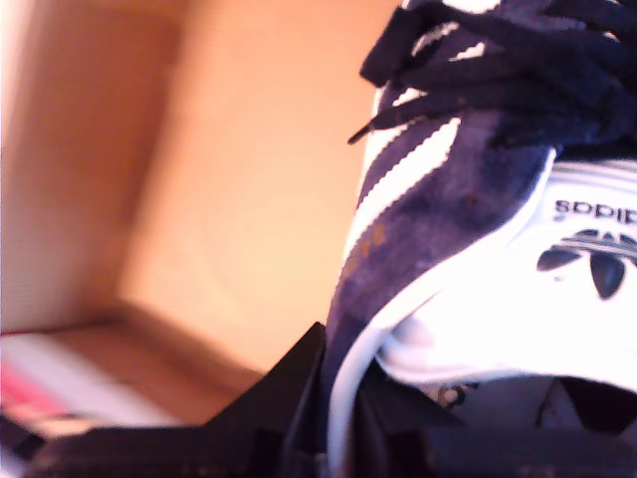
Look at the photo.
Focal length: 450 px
1. Pixel <77, 49> to pixel <292, 18>, how far?
(A) 140 mm
(B) 406 mm
(C) 238 mm
(A) 140 mm
2. ok so pixel <343, 154> and pixel <272, 387>, which one is further away from the camera in this shot
(A) pixel <272, 387>
(B) pixel <343, 154>
(B) pixel <343, 154>
3. Report the depth value at pixel <77, 49>.
(A) 134 mm
(B) 195 mm
(C) 282 mm
(D) 409 mm
(C) 282 mm
4. is pixel <292, 18> nearer to camera compared to pixel <572, 167>
(A) No
(B) Yes
(A) No
5. From where this photo was taken, how far away is pixel <42, 142>?
(A) 1169 mm
(B) 573 mm
(C) 2387 mm
(D) 281 mm
(D) 281 mm
